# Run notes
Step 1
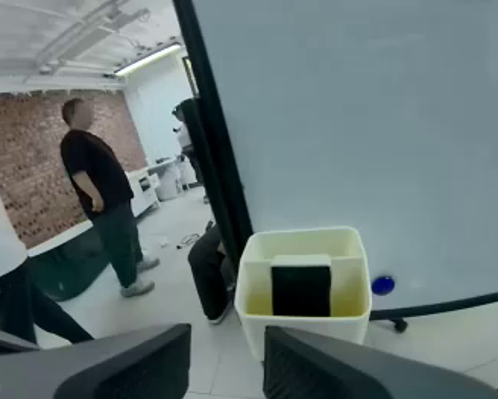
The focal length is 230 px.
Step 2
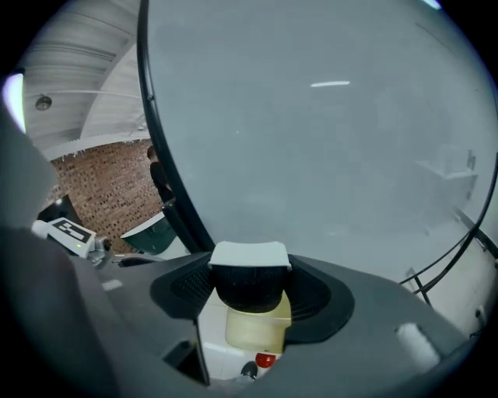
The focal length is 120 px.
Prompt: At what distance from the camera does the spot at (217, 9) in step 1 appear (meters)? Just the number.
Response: 0.2

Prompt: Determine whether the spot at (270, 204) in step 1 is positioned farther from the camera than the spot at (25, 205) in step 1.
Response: No.

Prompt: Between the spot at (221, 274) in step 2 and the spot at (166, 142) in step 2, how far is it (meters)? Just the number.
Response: 0.1

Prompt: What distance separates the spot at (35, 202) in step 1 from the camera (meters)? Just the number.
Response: 2.3

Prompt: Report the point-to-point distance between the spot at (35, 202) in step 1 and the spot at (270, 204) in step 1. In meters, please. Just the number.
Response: 3.5

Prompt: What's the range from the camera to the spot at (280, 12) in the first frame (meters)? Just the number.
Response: 0.2

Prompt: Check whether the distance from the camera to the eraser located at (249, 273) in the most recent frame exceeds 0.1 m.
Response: No.

